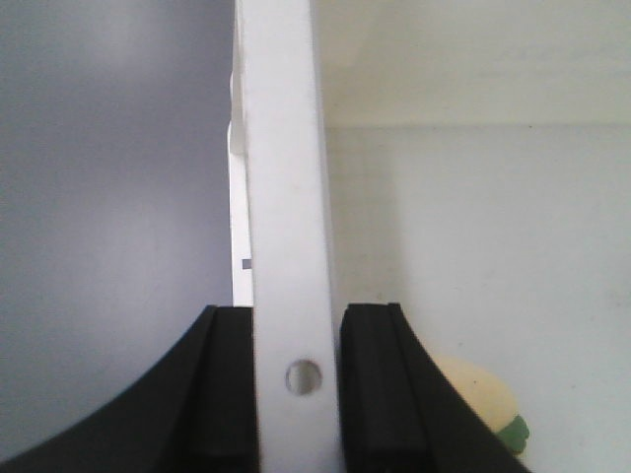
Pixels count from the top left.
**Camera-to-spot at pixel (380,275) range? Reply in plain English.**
16.6 inches from the camera.

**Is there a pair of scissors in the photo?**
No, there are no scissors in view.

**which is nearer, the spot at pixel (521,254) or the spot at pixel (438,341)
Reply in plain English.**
Closer: the spot at pixel (438,341)

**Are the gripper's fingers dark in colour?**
Yes, the gripper's fingers are black.

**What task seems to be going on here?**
The gripper seems to be opening or closing a white drawer or door by its edge.

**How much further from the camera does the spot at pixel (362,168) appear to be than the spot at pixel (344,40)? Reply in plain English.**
Roughly 10.4 inches farther from the camera.

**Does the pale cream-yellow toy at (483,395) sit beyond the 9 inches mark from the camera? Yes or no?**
yes

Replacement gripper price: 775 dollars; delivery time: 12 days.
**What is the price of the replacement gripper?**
775 dollars

